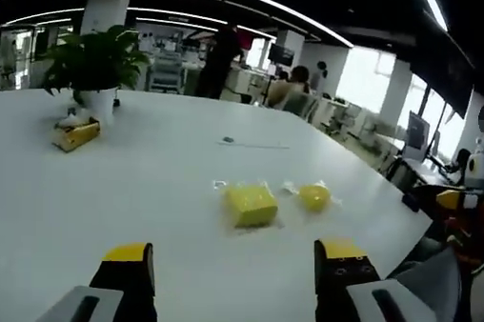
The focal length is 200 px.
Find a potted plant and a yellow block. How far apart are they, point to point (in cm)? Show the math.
Potted plant: at (97, 62), depth ≈ 42.7 cm
Yellow block: at (252, 203), depth ≈ 35.9 cm
Gap in the image plane ≈ 53.3 cm
Depth gap = 42.7 − 35.9 = 6.8 cm
Distance = √(gap in the image plane² + depth gap²) = √(53.3² + 6.8²) = 53.7 cm
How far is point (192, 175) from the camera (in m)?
0.46
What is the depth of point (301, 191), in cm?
45.8
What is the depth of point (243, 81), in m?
5.84
